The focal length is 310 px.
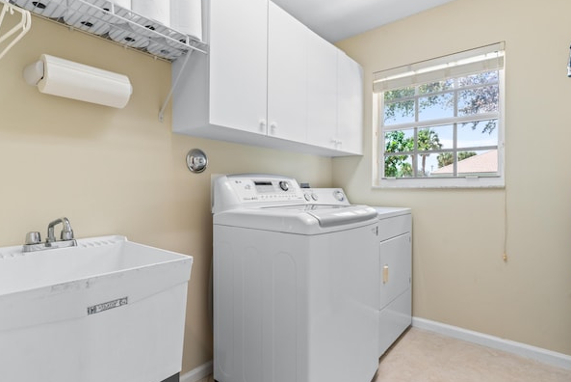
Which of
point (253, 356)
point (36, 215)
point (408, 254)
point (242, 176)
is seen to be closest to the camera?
point (36, 215)

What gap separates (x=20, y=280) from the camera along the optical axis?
3.60 ft

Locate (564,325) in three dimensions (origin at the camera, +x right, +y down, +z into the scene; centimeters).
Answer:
(175, 84, 195)

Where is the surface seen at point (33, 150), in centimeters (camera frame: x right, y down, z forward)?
(-101, -16, 127)

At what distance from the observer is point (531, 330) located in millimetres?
2061

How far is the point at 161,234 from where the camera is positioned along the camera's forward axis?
1.68 metres

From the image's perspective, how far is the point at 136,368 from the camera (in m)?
0.94

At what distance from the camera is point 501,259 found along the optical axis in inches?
85.3

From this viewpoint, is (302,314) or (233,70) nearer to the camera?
(302,314)

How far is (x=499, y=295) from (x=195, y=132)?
2285 mm

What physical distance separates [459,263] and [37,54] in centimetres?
276

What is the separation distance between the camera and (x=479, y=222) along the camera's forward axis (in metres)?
2.25

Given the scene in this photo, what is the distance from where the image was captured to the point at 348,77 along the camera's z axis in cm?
253

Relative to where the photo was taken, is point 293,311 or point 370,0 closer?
point 293,311

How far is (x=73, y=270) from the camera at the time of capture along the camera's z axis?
123cm

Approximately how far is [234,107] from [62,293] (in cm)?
110

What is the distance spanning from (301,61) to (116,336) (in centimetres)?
178

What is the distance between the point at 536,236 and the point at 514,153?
56 centimetres

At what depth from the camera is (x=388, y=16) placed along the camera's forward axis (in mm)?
2525

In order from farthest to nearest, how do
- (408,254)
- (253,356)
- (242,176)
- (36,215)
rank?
(408,254), (242,176), (253,356), (36,215)

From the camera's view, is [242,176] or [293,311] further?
[242,176]

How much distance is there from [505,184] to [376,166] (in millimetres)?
967

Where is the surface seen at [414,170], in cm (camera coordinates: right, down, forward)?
(108, -17, 262)
